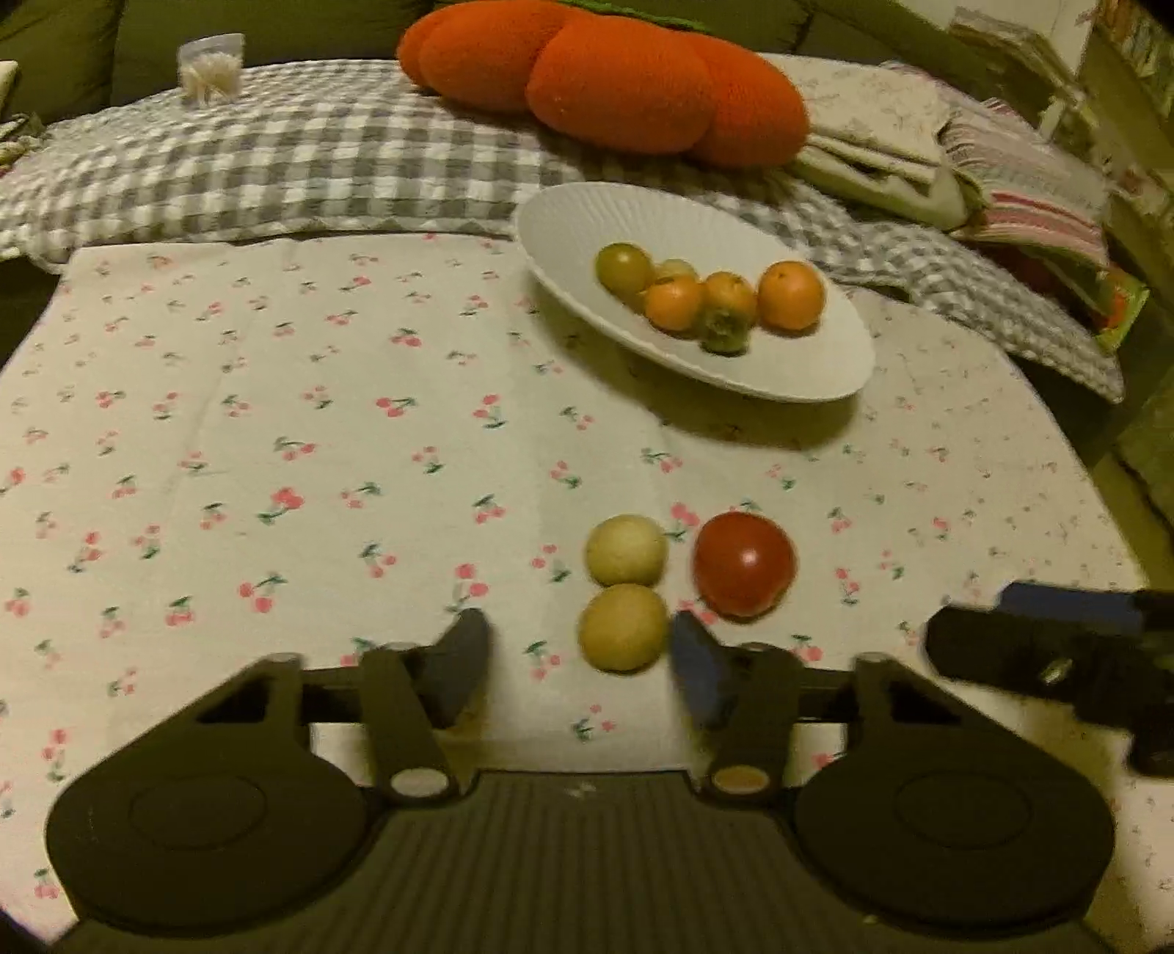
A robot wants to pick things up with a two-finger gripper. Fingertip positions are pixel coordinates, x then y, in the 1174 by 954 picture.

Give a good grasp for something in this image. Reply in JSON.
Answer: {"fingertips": [[671, 521], [798, 625]]}

